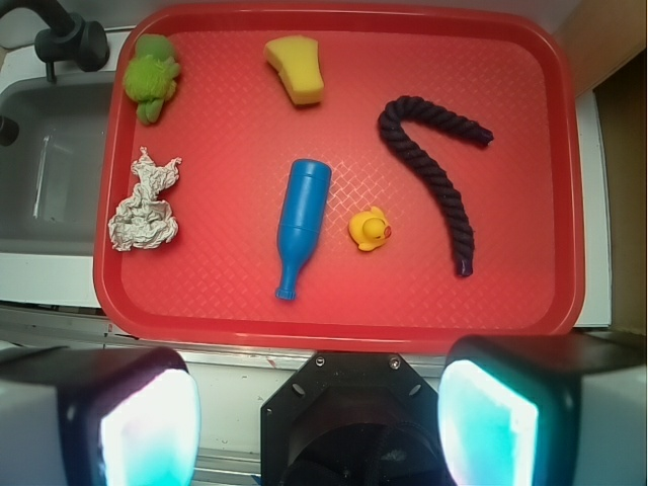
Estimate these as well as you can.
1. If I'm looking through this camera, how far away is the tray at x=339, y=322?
approx. 291 mm
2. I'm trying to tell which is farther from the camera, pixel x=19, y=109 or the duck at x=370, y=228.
pixel x=19, y=109
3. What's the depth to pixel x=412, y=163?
approx. 285 mm
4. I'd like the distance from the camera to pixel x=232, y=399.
approx. 304 mm
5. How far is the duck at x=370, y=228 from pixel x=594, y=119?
approx. 249 mm
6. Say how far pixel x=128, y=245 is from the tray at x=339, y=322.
approx. 204 mm
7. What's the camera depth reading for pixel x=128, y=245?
approx. 301 mm
